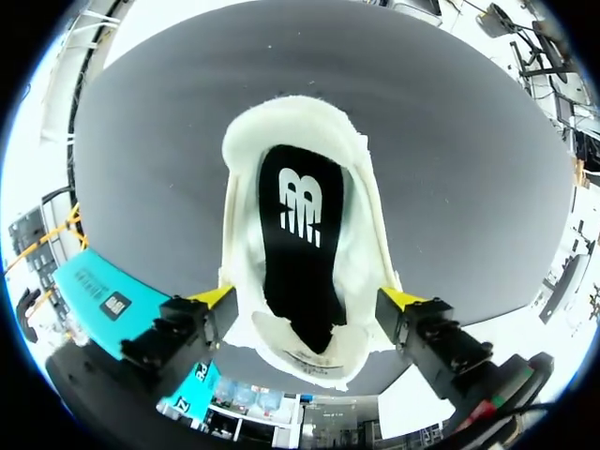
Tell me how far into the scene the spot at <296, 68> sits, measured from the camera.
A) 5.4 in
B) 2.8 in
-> A
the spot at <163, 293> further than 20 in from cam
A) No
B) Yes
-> A
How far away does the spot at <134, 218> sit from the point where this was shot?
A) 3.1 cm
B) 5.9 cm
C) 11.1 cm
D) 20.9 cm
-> D
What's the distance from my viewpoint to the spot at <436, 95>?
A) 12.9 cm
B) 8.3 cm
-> A
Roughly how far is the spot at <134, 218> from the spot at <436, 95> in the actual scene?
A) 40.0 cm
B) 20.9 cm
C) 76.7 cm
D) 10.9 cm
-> A
